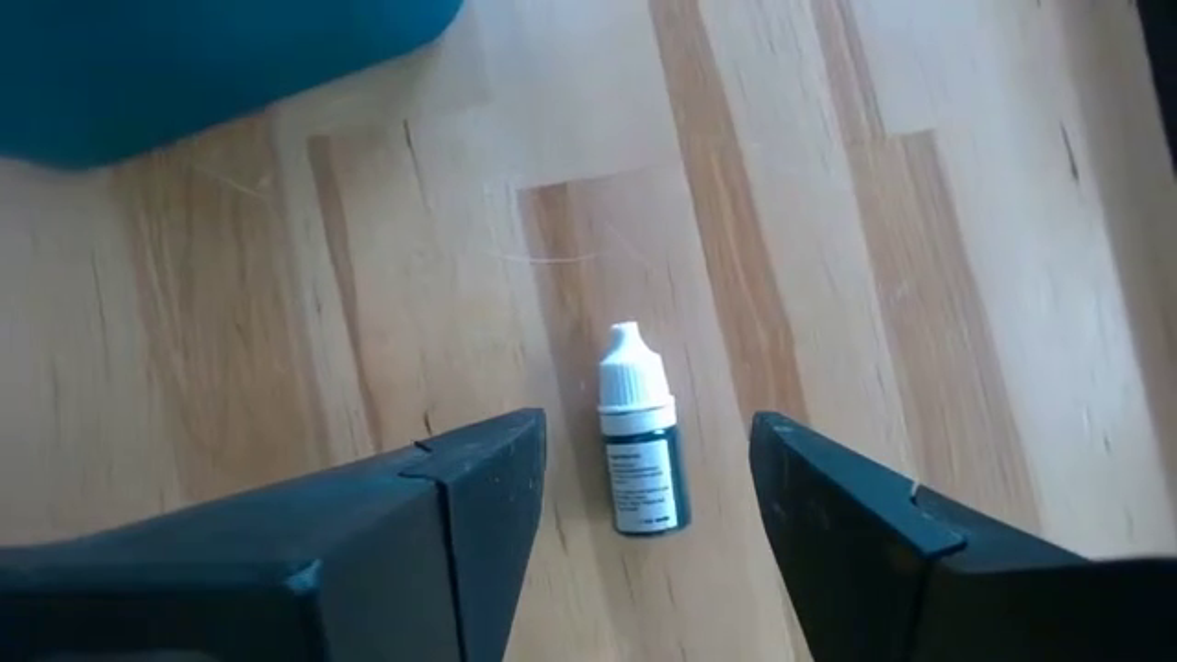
Q: How wide is the white cap @ (635, 407) where the fingers would close on it? Answer in a sentence.
A: The span of the white cap @ (635, 407) from edge to edge is 0.6 inches.
Q: How long is the white cap @ (635, 407) please? Answer in a sentence.
A: Physically, the white cap @ (635, 407) is about 1.0 inches in length.
